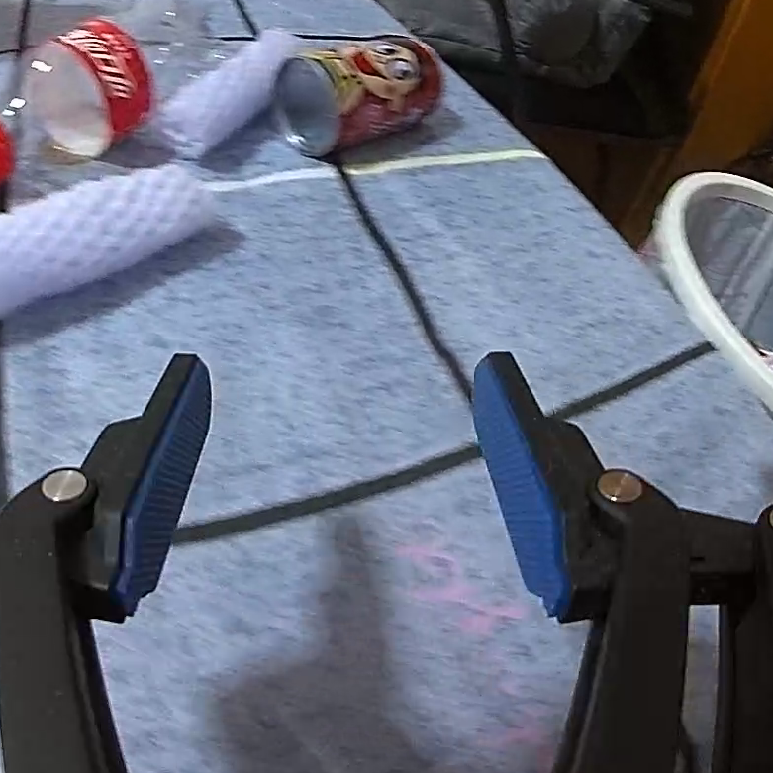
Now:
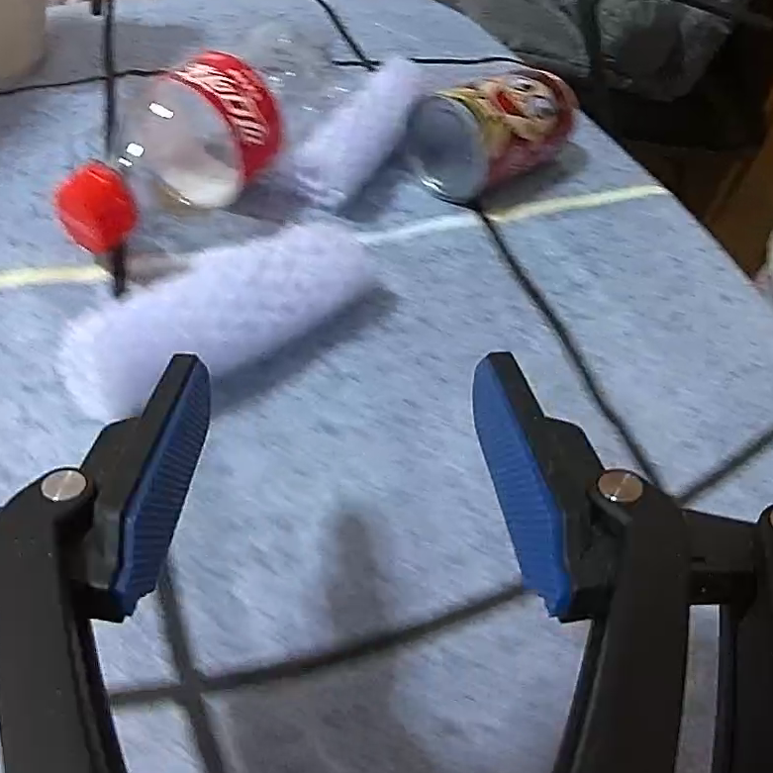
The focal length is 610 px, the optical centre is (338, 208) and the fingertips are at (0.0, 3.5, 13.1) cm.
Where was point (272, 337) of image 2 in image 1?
[111, 259]
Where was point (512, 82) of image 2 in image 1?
[376, 47]
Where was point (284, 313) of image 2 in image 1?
[123, 238]
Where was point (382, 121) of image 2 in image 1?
[246, 81]
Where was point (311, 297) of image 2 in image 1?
[148, 225]
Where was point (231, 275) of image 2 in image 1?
[78, 202]
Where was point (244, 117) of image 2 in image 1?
[113, 73]
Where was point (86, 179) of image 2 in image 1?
out of view
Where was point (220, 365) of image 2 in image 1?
[65, 281]
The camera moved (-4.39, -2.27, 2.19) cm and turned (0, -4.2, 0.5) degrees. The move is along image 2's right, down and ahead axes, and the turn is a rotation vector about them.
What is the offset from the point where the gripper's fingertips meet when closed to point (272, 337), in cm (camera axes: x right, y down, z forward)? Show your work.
In image 1: (111, 259)
Lens distortion: too large to triangulate
Estimated depth ≈ 19.6 cm
Right of the camera = (x − centre x) × depth / focal length = (272 − 338) × 19.6 / 610 = -2.1 cm
Down from the camera = (y − centre y) × depth / focal length = (337 − 208) × 19.6 / 610 = 4.1 cm
Offset = (right, down, depth) − fingertips = (-2.1, 4.1, 19.6) − (0.0, 3.5, 13.1) = (-2.1, 0.6, 6.5) cm
Is that point where the fingertips would close? no
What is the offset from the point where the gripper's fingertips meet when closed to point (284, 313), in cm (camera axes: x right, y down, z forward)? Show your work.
In image 1: (123, 238)
Lens distortion: too large to triangulate
Estimated depth ≈ 20.1 cm
Right of the camera = (x − centre x) × depth / focal length = (284 − 338) × 20.1 / 610 = -1.8 cm
Down from the camera = (y − centre y) × depth / focal length = (313 − 208) × 20.1 / 610 = 3.5 cm
Offset = (right, down, depth) − fingertips = (-1.8, 3.5, 20.1) − (0.0, 3.5, 13.1) = (-1.8, 0.0, 7.0) cm
Is that point where the fingertips would close? no
